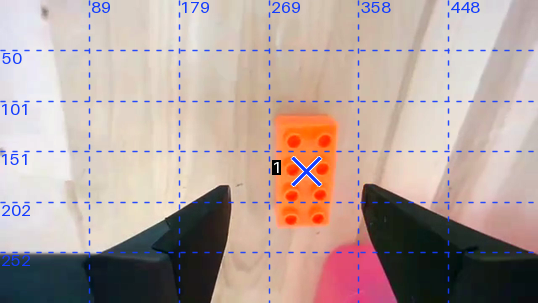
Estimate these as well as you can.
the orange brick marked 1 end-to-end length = 63 mm
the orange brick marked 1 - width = 31 mm
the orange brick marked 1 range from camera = 148 mm
